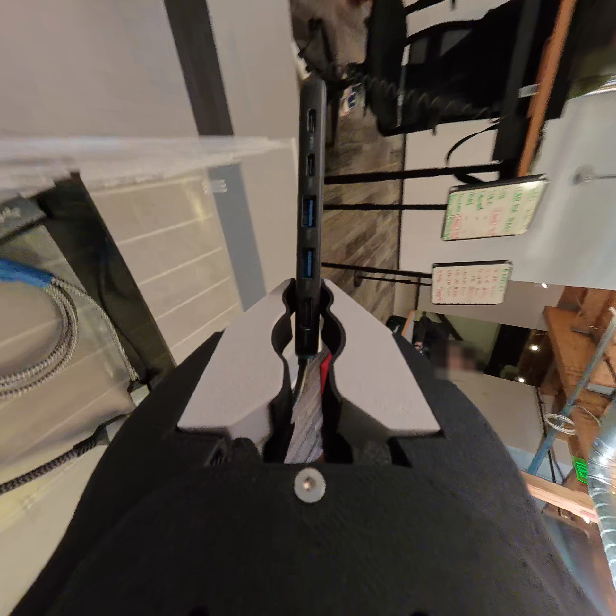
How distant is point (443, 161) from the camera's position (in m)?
3.52

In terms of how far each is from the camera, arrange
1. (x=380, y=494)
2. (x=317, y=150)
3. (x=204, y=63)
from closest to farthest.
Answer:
(x=380, y=494), (x=317, y=150), (x=204, y=63)

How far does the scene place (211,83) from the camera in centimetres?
24.2

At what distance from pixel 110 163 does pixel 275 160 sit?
0.25 meters

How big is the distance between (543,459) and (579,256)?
3.62m

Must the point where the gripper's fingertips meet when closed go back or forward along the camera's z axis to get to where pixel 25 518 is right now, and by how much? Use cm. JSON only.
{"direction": "forward", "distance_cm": 2.3}

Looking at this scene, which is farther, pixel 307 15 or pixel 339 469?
pixel 307 15

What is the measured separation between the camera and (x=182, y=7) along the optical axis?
8.25 inches

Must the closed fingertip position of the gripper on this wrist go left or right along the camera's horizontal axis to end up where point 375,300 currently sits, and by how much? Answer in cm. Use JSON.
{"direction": "right", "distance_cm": 102.7}

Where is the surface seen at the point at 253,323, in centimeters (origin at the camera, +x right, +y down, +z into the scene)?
(-2.1, 0.6, 9.8)

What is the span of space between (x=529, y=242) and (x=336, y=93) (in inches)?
136.75

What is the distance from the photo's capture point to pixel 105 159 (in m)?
0.11

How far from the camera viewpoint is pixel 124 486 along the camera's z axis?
5.3 cm

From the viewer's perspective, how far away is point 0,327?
15.3 cm

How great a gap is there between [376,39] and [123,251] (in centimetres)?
162.2

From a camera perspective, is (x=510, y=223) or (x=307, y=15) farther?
(x=307, y=15)

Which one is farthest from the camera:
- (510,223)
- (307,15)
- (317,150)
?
(307,15)

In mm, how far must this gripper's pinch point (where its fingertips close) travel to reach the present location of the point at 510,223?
1299

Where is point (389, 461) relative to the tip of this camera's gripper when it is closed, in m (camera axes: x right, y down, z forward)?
(0.018, 0.049, -0.095)

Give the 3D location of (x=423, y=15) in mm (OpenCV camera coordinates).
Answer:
(1171, -2966, 2624)

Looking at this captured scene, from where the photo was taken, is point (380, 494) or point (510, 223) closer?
point (380, 494)

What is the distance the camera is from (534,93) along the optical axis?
985mm

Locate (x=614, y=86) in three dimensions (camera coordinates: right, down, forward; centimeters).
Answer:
(292.4, -210.7, 246.2)

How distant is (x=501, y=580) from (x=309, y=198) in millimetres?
114

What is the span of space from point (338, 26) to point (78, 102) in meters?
2.51

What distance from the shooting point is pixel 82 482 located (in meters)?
0.20

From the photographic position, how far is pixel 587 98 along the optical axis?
8.827ft
